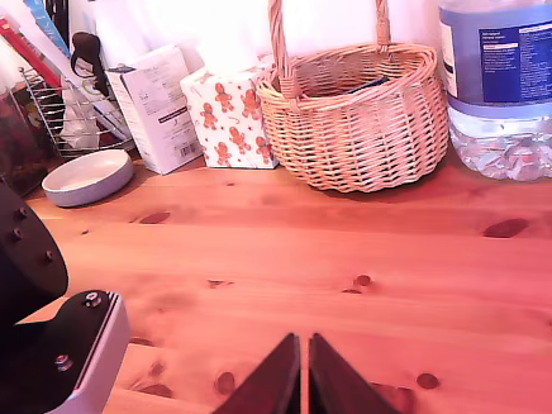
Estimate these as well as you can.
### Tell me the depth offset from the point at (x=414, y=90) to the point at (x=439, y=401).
about -20.2 cm

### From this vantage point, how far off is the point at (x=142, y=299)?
about 56.5 cm

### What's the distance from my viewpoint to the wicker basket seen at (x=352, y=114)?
about 57.1 cm

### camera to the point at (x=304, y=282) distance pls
about 52.3 cm

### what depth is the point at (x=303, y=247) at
about 57.6 cm

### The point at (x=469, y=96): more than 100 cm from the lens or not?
no

